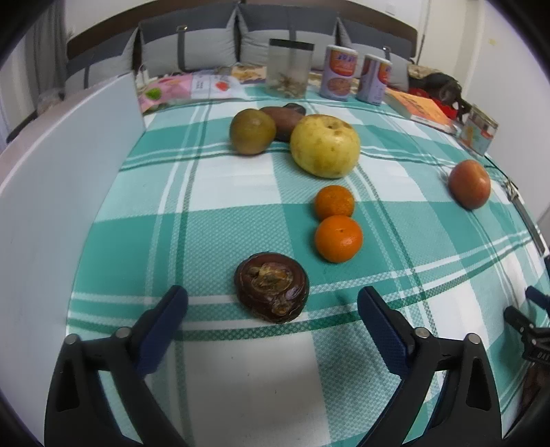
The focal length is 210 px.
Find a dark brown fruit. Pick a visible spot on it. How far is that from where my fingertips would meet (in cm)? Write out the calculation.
Where the fingertips would meet: at (272, 282), depth ≈ 13.1 cm
Dark brown fruit: at (272, 292), depth ≈ 10.7 cm
Forward = object depth - fingertip depth = 10.7 - 13.1 = -2.4 cm
Right of the fingertips ≈ 0.0 cm
Down from the fingertips ≈ -0.1 cm
Straight-line distance = sqrt(forward^2 + right^2 + down^2) = sqrt((-2.4)^2 + 0.0^2 + (-0.1)^2) = 2.4 cm
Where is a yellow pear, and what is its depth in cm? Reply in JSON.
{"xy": [325, 146], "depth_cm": 16.6}
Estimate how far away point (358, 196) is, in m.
0.186
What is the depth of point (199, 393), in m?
0.086
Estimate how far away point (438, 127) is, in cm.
36.8
